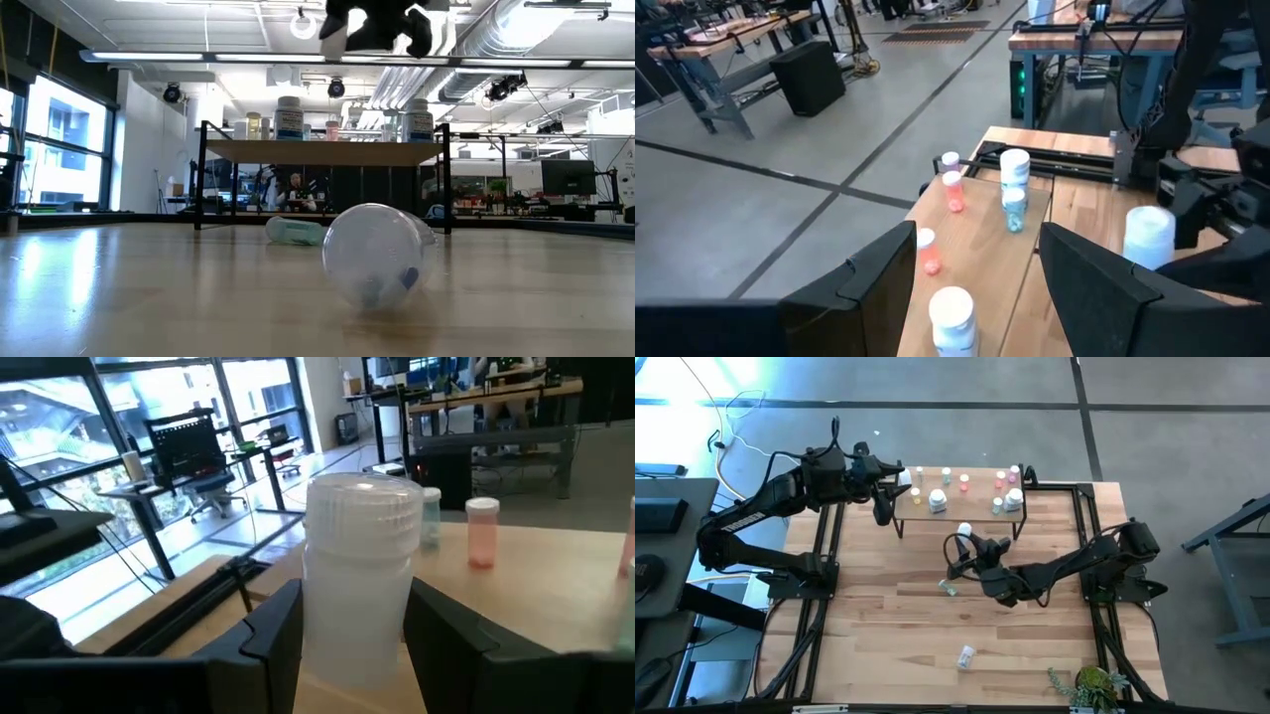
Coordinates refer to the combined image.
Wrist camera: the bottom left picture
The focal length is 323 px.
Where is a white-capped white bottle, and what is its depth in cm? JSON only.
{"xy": [359, 555], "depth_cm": 8.2}
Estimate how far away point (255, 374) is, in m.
4.49
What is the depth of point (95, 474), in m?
3.18
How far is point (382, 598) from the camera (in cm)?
8.8
